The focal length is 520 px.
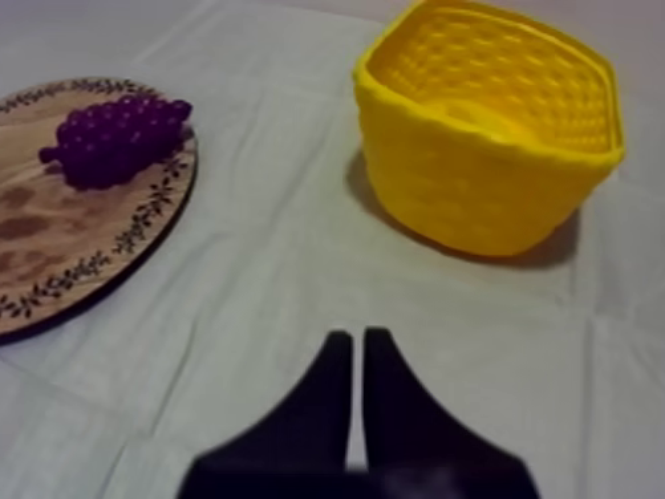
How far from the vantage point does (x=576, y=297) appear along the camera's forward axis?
1.099 feet

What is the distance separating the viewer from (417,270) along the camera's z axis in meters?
0.342

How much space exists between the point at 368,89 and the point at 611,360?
0.771 ft

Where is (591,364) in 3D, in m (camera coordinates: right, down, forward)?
(0.167, 0.075, 0.299)

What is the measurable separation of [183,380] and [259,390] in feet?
0.143

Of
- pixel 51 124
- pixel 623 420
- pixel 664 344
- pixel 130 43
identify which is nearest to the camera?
pixel 623 420

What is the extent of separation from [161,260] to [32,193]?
5.60 inches

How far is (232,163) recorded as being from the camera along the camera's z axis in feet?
1.311

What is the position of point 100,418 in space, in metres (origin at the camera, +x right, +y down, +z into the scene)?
(-0.130, 0.092, 0.254)

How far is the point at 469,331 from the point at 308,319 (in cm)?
10.0

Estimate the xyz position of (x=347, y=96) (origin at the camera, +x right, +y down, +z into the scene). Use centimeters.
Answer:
(1.3, -14.5, 47.5)

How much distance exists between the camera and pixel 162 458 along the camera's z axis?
0.800 feet

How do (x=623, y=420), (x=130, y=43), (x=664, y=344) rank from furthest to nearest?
(x=130, y=43) > (x=664, y=344) > (x=623, y=420)

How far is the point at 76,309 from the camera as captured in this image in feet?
0.979

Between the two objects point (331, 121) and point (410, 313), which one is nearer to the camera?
point (410, 313)

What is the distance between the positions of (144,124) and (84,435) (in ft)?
0.731

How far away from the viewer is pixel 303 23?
1.907 ft

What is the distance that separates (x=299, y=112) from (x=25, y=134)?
261 millimetres

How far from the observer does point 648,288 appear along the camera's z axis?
345 mm

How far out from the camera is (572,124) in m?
0.402

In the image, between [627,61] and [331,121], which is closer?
[331,121]

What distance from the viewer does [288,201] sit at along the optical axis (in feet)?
1.234

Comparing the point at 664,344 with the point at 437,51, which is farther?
the point at 437,51
